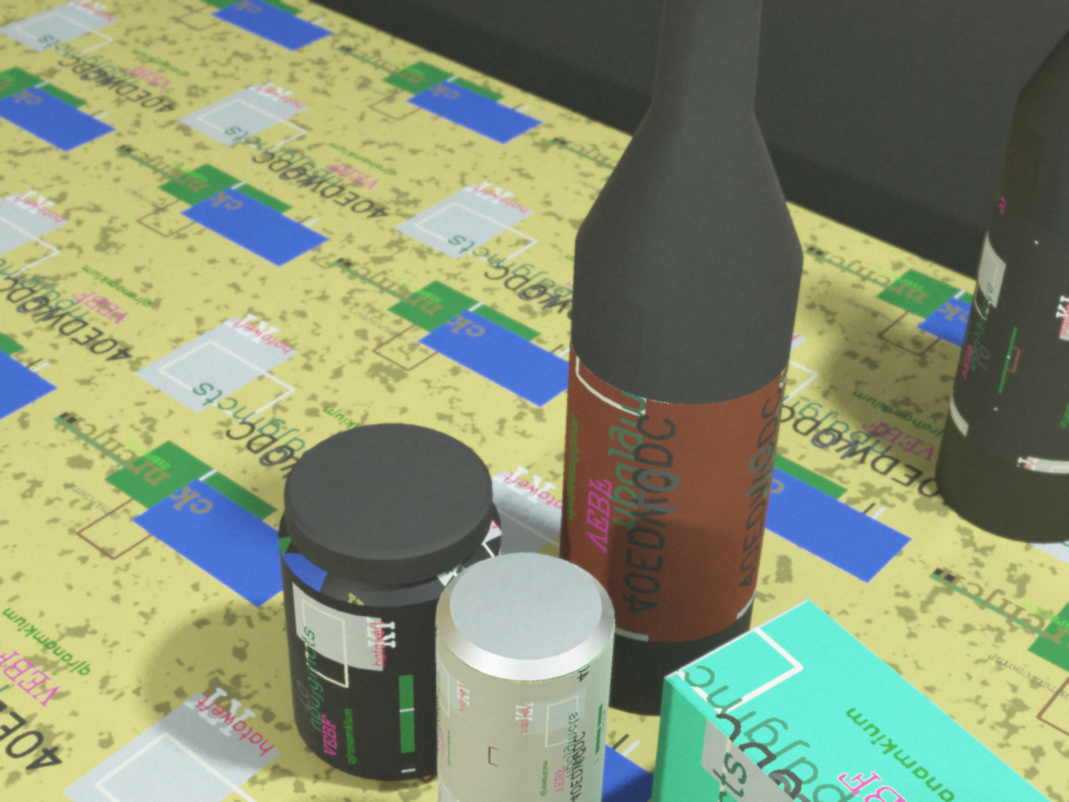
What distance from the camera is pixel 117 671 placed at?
656mm

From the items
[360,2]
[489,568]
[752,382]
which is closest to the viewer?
[489,568]

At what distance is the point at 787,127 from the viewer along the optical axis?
115.4 cm

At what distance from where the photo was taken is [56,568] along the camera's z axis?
2.298ft

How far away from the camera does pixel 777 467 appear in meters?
0.765

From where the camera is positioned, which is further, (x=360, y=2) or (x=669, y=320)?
(x=360, y=2)

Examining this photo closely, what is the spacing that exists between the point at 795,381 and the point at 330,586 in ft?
1.079

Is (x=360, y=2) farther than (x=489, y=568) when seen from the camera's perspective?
Yes

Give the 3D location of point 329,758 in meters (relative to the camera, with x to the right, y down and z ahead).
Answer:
(-0.074, 0.129, 0.612)

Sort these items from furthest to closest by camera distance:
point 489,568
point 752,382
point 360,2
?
point 360,2
point 752,382
point 489,568

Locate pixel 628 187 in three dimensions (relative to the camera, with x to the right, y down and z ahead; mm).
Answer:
(30, -67, 534)

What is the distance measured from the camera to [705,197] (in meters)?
0.522

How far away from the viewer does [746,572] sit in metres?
0.618

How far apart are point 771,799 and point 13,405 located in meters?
0.427

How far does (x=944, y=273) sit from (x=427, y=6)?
58.3 cm

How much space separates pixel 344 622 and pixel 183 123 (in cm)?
52.0

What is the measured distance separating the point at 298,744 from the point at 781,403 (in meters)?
0.219

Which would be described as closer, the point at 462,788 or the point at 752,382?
the point at 462,788

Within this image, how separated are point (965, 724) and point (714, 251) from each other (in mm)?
234

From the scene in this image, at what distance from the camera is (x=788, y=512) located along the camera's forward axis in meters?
0.740

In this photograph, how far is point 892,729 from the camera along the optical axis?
0.536 meters

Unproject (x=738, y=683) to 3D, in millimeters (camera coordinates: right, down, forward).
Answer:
(66, 91, 550)

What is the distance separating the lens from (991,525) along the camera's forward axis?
0.730 m
